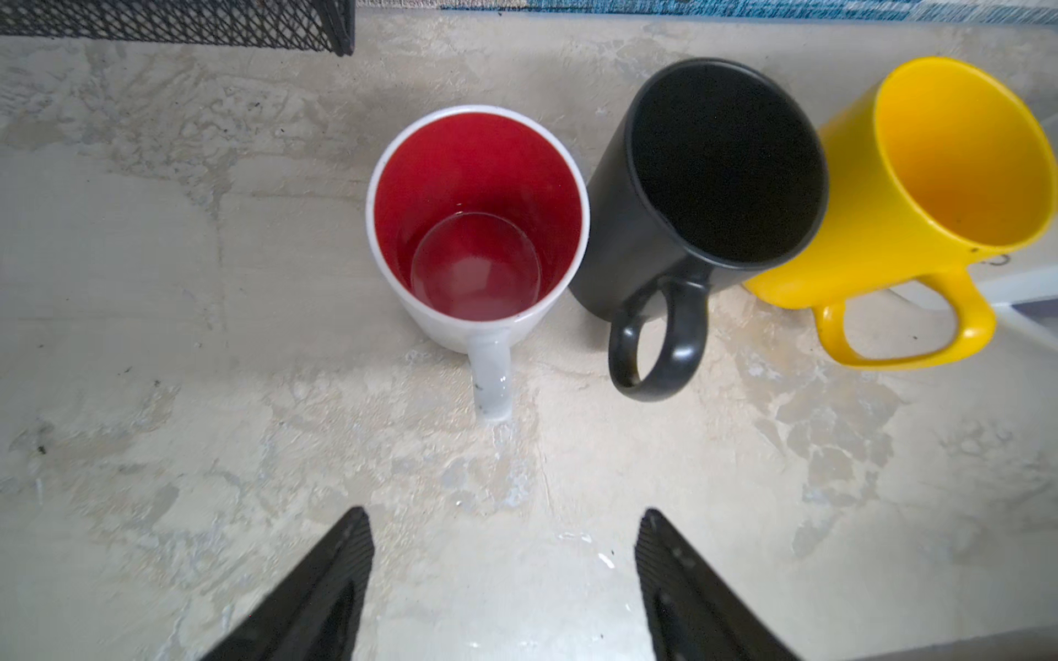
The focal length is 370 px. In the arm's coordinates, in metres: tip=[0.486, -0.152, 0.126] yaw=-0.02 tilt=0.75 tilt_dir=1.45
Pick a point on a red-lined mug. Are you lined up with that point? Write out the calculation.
Red-lined mug: pixel (478, 229)
Spot straight below the gripper: (485, 481)
Gap right in the image ≈ -0.006 m
Gap up in the image ≈ 0.130 m
Image right, in the arm's axes = (cos(yaw), sin(yaw)) = (cos(-0.02), sin(-0.02)) = (1.000, -0.020)
Image up, in the arm's axes = (-sin(yaw), cos(yaw)) = (0.020, 1.000)
Move = gap right · image right + gap up · image up = -0.006 · (1.000, -0.020) + 0.130 · (0.020, 1.000) = (-0.003, 0.130) m
Goal = tip + move = (0.486, -0.152) + (-0.003, 0.130) = (0.483, -0.022) m
Length of the move = √((-0.003)² + 0.130²) = 0.130 m
Lined up (within 0.02 m)? 0.130 ≥ 0.02, so no
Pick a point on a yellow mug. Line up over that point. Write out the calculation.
Yellow mug: pixel (944, 171)
Spot straight below the gripper: (485, 481)
Gap right in the image ≈ 0.214 m
Gap up in the image ≈ 0.133 m
Image right, in the arm's axes = (cos(yaw), sin(yaw)) = (cos(-0.02), sin(-0.02)) = (1.000, -0.020)
Image up, in the arm's axes = (-sin(yaw), cos(yaw)) = (0.020, 1.000)
Move = gap right · image right + gap up · image up = 0.214 · (1.000, -0.020) + 0.133 · (0.020, 1.000) = (0.217, 0.129) m
Goal = tip + move = (0.486, -0.152) + (0.217, 0.129) = (0.703, -0.023) m
Length of the move = √(0.217² + 0.129²) = 0.252 m
Lined up to begin with (within 0.02 m)? 0.252 ≥ 0.02, so no
